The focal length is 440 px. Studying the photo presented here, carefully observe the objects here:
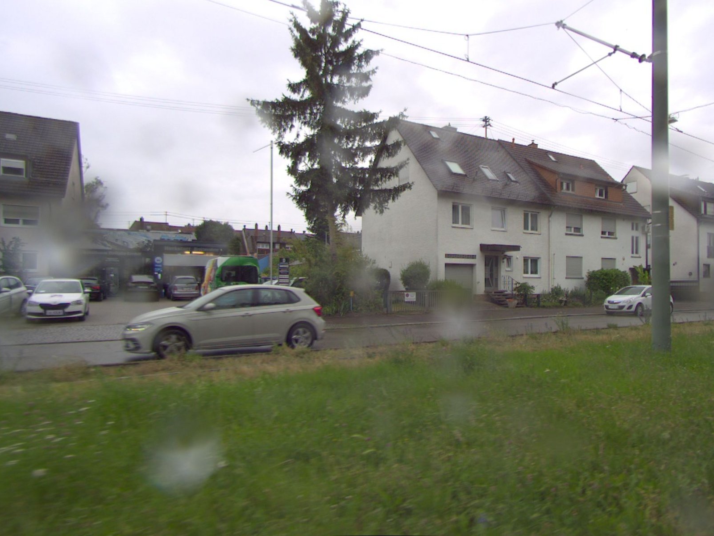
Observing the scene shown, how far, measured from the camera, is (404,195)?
2777 cm

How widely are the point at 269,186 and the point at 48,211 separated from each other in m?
21.9

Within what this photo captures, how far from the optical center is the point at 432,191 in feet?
82.2

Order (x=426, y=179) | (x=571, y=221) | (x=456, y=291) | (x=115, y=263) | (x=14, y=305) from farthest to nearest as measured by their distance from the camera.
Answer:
(x=115, y=263), (x=571, y=221), (x=426, y=179), (x=456, y=291), (x=14, y=305)

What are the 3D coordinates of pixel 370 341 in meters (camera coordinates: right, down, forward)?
(0.30, 1.50, 9.32)

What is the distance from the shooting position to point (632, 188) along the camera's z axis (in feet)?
137

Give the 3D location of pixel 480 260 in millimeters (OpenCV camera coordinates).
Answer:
(7526, -445, 26223)

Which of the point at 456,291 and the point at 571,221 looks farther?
the point at 571,221

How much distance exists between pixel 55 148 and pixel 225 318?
1323 inches

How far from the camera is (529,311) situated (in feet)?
67.5

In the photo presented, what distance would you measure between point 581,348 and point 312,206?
16.5 meters

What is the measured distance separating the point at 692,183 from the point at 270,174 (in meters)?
47.7

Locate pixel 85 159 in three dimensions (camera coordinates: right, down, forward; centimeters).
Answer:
(-2750, -1059, 4684)

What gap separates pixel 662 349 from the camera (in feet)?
22.4

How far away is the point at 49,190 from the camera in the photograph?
3136 centimetres

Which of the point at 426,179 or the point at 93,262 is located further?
the point at 93,262

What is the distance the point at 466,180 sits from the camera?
2618 centimetres

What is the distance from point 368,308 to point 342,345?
10650 millimetres

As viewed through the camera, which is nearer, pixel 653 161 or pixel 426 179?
pixel 653 161

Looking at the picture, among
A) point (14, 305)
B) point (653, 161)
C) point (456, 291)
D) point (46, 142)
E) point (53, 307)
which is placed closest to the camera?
point (653, 161)

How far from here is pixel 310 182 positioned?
19.8m

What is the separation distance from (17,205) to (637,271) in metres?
42.6

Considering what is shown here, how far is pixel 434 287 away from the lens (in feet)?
69.7
